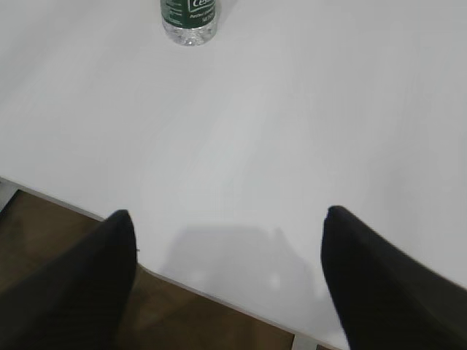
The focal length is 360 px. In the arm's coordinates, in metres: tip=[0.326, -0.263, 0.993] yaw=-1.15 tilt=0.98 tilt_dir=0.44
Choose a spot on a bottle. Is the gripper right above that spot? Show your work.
Bottle: at (188, 20)
Spot straight below the gripper: (232, 315)
Gap right in the picture ≈ -0.041 m
Gap up in the picture ≈ 0.266 m
Picture right, in the arm's axes = (cos(yaw), sin(yaw)) = (cos(-1.15), sin(-1.15)) = (0.408, -0.913)
Picture up, in the arm's axes = (-sin(yaw), cos(yaw)) = (0.913, 0.408)
Move = gap right × picture right + gap up × picture up = -0.041 × (0.408, -0.913) + 0.266 × (0.913, 0.408) = (0.226, 0.146) m
Target = tip + move = (0.326, -0.263) + (0.226, 0.146) = (0.552, -0.117) m
Length of the move = √(0.226² + 0.146²) = 0.269 m
Lined up (within 0.02 m)? 0.269 ≥ 0.02, so no
